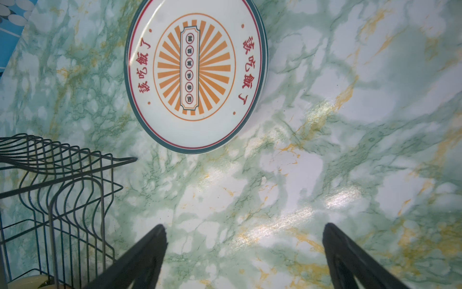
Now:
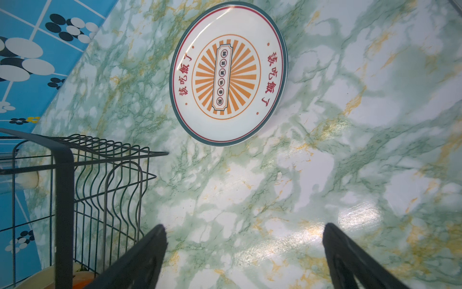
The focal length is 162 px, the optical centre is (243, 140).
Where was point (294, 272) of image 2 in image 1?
[283, 279]
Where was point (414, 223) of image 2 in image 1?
[406, 225]
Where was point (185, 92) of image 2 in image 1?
[147, 89]
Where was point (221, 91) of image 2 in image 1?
[190, 86]
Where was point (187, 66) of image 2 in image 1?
[145, 55]
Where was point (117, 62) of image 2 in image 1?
[63, 50]
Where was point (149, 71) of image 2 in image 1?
[104, 61]
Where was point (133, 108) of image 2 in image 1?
[90, 107]
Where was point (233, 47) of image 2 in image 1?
[200, 30]
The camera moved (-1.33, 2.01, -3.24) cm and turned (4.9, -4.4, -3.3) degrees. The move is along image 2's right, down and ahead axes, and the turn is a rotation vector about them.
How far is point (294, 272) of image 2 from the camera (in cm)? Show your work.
In image 1: (283, 279)
Lens distortion: small, but non-square pixels can throw off triangulation
Estimated depth ≈ 22.6 cm
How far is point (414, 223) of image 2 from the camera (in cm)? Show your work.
In image 1: (406, 225)
Lens distortion: small, but non-square pixels can throw off triangulation
Estimated depth ≈ 17.8 cm
